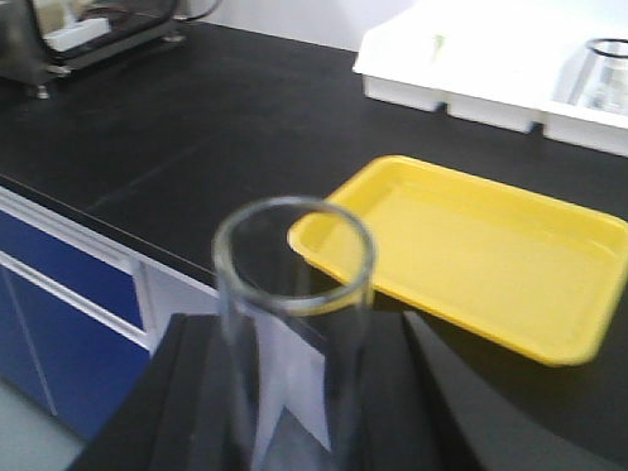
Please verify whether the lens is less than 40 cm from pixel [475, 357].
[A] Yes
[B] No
[B] No
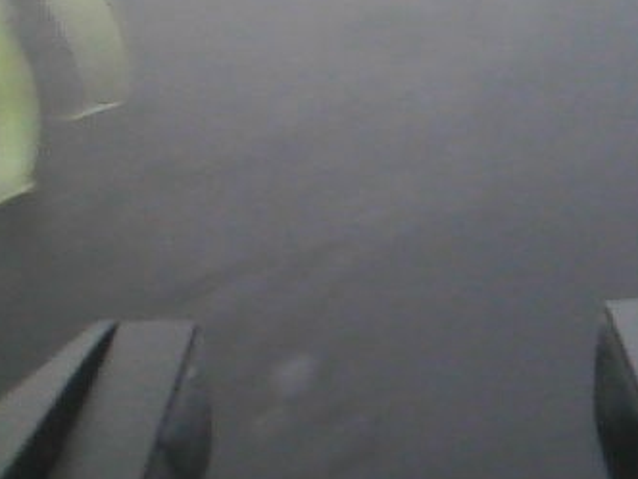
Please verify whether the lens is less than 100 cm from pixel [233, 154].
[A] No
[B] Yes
[B] Yes
